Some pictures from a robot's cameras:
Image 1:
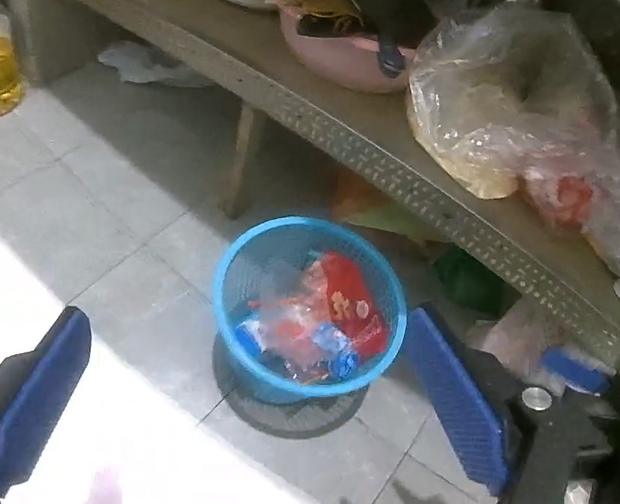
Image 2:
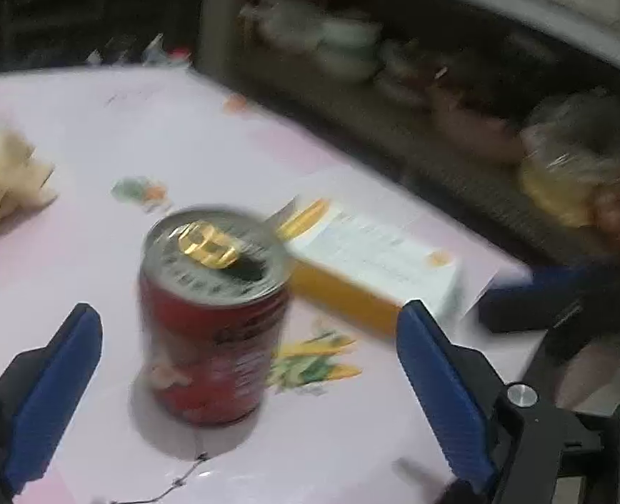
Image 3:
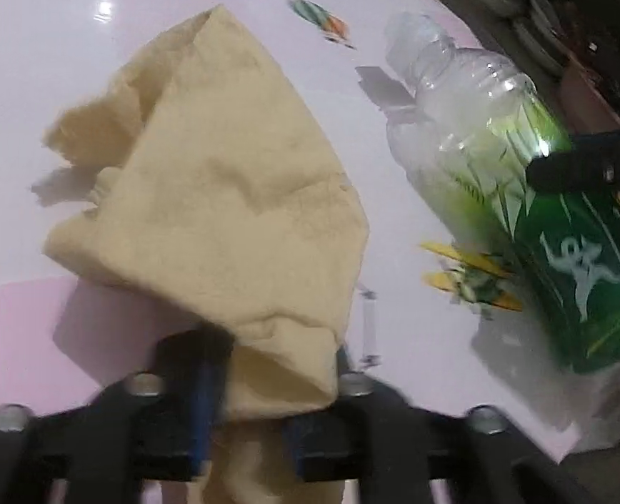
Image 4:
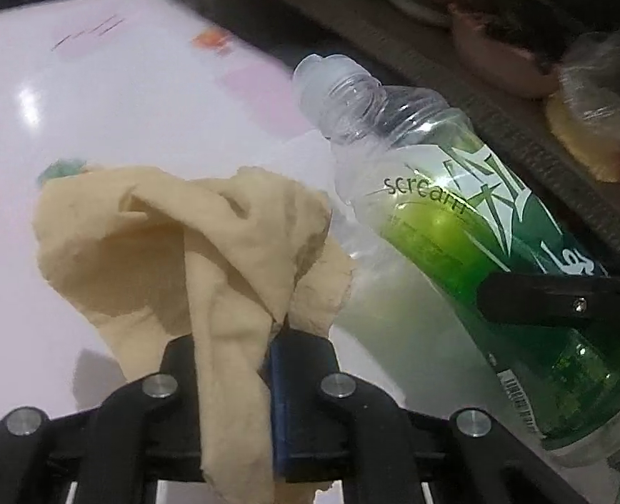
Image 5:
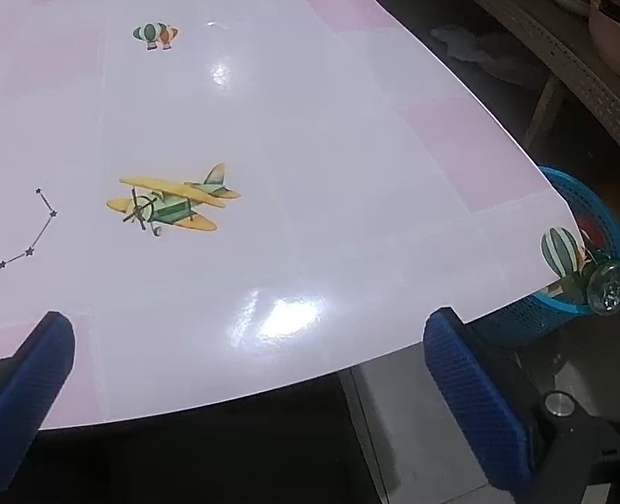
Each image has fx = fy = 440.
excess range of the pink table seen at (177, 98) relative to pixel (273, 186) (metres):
0.042
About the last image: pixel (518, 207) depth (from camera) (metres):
0.235
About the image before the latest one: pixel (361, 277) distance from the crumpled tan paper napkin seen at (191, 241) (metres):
0.162
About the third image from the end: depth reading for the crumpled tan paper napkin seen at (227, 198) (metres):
0.101
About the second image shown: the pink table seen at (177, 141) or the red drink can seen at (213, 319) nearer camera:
red drink can
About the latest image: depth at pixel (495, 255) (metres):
0.216
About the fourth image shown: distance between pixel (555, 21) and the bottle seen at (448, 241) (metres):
0.849
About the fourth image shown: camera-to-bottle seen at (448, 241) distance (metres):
0.166
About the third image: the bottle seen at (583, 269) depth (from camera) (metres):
0.180
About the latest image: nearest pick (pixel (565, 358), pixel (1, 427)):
pixel (1, 427)
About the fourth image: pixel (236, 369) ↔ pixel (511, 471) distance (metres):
0.056
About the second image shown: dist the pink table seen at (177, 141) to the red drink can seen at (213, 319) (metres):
0.310
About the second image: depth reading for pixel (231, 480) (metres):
0.182
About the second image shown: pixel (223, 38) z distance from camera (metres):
1.104
